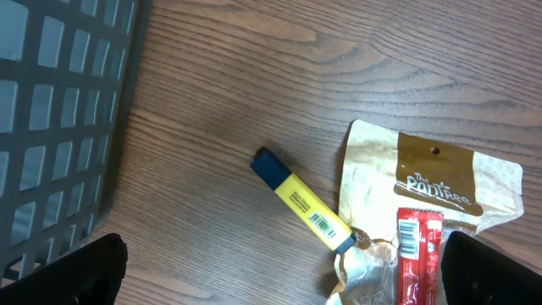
For a robot that picked up the yellow highlighter at <324, 223>, which way would it carry it to reach the red sachet at <420, 223>, left or right in the frame?
Answer:
Right
Consider the crinkled tan pouch at <407, 170>. Is the grey lattice basket at <72, 39> to its right or its left in the image?
Answer:
Left
If the yellow highlighter at <324, 223> were slid to the grey lattice basket at <72, 39>, which way would it move in the image, down or up?
Answer:
Up
If the gripper fingers can only open to 1cm, is the yellow highlighter at <324, 223> too wide to fit between them? (Y/N)
Answer:
Y
With the crinkled tan pouch at <407, 170> as the fixed target, is the red sachet at <420, 223> moved down or up in the image?
Answer:
Up
